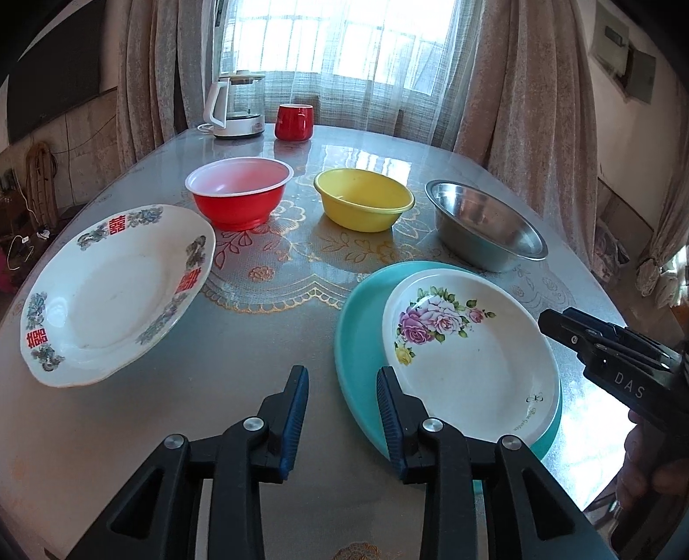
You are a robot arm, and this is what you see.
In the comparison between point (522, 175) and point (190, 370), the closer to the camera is point (190, 370).
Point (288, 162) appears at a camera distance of 439 millimeters.
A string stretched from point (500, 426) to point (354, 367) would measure 109 millimeters.
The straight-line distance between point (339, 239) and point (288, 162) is 250 millimeters.
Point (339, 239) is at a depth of 278 millimeters.
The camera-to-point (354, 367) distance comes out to 159 millimeters.
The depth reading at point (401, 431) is 71 millimeters.
